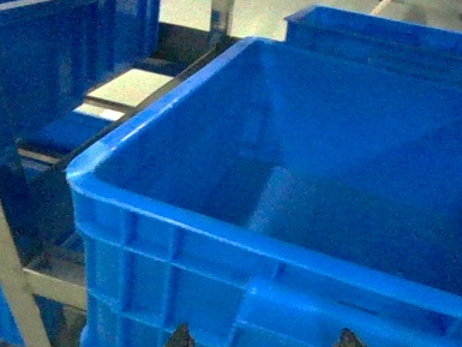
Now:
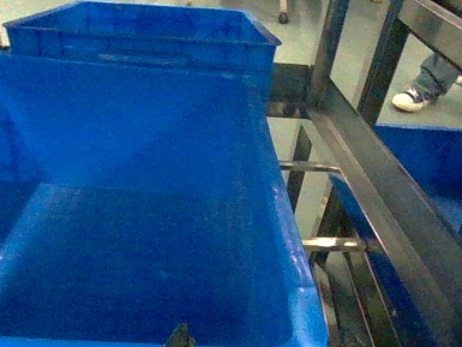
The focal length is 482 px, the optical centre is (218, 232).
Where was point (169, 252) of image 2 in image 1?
[404, 257]
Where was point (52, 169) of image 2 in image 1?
[291, 156]
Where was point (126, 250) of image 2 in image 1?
[363, 245]
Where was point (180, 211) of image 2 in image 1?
[409, 220]
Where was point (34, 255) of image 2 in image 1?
[280, 230]
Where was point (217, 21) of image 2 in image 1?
[448, 40]
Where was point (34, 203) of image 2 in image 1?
[273, 183]
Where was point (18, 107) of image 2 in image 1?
[281, 94]
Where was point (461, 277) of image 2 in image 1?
out of view
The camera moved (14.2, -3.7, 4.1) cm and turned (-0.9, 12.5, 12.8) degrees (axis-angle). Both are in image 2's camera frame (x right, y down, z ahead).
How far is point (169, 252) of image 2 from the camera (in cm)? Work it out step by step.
Same point in image 1: (404, 257)
Lens distortion: small
Corrected for the turn = (404, 257) rotated by (0.9, -12.5, -12.8) degrees = (292, 220)
Shift in x = 292 - 169 = 123 px
Pixels from centre = 292 - 218 = 74 px
Depth = (focal length * move right - pixels from centre * move ahead) / shift = (482 * 14.2 - 74 * 4.1) / 123 = (6844.4 - 303.4) / 123 = 6541 / 123 = 53.2 cm
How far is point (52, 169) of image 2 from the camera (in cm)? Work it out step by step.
Same point in image 1: (291, 156)
Lens distortion: small
Corrected for the turn = (291, 156) rotated by (0.9, -12.5, -12.8) degrees = (167, 146)
Shift in x = 167 - 52 = 115 px
Pixels from centre = 167 - 218 = -51 px
Depth = (focal length * move right - pixels from centre * move ahead) / shift = (482 * 14.2 - (-51) * 4.1) / 115 = (6844.4 - (-209.1)) / 115 = 7053.5 / 115 = 61.3 cm
